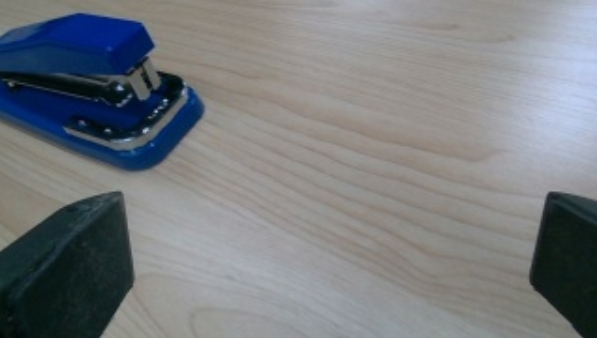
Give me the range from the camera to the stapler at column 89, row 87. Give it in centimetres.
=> 19.8 cm
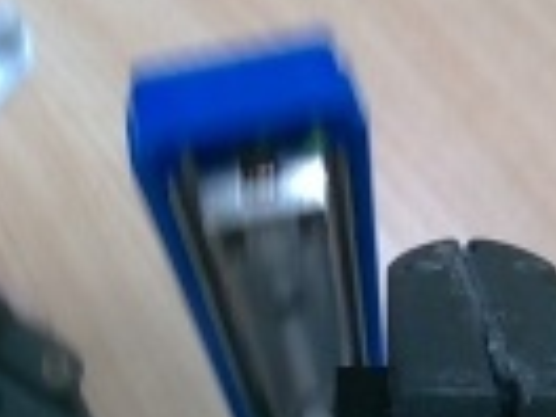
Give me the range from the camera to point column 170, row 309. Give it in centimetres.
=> 24.7 cm
